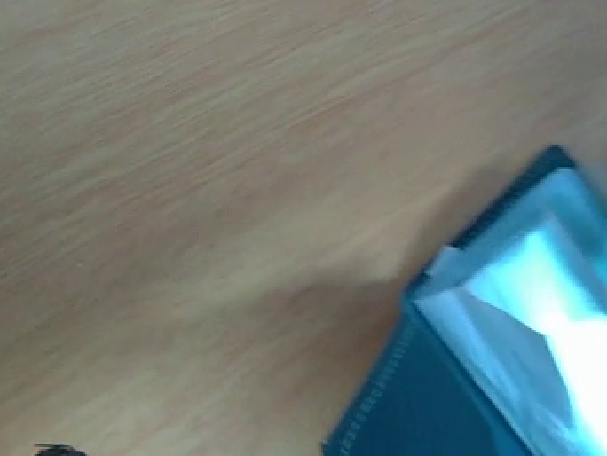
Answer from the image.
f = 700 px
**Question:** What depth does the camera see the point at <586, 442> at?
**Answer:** roughly 183 mm

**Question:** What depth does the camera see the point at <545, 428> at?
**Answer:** roughly 183 mm

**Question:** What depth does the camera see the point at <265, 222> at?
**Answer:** roughly 199 mm

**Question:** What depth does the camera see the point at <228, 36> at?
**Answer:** roughly 205 mm

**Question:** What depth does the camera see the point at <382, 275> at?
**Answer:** roughly 205 mm

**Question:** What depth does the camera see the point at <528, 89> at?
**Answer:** roughly 229 mm

